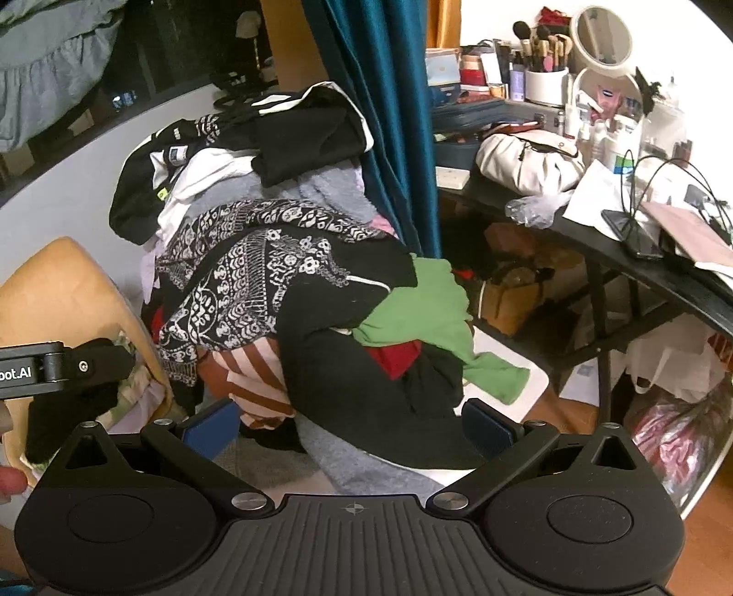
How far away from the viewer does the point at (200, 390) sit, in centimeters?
Maybe 50.4 centimeters.

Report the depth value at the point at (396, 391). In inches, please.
Somewhere near 18.4 inches.

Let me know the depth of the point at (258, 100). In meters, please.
Roughly 0.575 meters.

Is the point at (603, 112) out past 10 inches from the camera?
yes

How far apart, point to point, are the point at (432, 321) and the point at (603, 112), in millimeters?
Approximately 791 millimeters.

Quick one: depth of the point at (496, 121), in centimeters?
The point at (496, 121) sits about 65.9 centimeters away.

